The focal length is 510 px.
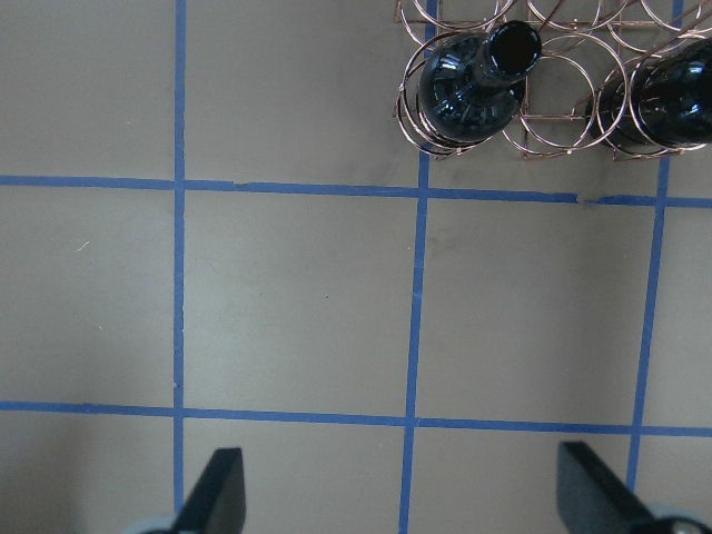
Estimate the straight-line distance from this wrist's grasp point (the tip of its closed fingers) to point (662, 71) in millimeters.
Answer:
358

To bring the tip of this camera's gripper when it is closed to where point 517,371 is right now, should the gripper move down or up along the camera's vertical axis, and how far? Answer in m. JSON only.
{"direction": "down", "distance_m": 0.053}

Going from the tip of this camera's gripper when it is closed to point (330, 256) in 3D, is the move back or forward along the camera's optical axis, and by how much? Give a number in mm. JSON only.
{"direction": "forward", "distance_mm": 368}

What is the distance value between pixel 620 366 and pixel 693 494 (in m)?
0.169

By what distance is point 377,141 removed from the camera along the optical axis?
1.685 feet

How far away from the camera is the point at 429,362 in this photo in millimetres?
540

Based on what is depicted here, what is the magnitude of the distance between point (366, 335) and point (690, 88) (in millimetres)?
349

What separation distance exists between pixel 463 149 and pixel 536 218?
116 millimetres

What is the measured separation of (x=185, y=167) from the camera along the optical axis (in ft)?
1.701

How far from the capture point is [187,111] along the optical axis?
51.2cm

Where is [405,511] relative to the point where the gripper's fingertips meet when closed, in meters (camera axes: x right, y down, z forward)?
(0.036, 0.210, 0.400)

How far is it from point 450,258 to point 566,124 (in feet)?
0.576

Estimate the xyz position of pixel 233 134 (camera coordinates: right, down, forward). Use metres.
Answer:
(-0.130, -0.130, 0.514)

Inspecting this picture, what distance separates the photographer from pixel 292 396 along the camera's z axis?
0.546 m

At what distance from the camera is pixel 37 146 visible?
517 millimetres

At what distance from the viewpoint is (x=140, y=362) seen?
0.543 metres

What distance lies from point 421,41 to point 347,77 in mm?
79

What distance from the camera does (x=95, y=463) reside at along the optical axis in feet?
1.829

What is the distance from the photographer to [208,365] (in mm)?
543

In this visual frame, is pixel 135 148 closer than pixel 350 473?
Yes

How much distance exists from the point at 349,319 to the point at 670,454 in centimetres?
37.3

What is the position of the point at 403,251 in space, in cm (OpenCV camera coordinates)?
(4.1, -1.2, 52.7)

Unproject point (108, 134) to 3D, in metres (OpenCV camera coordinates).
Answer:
(-0.255, -0.130, 0.515)
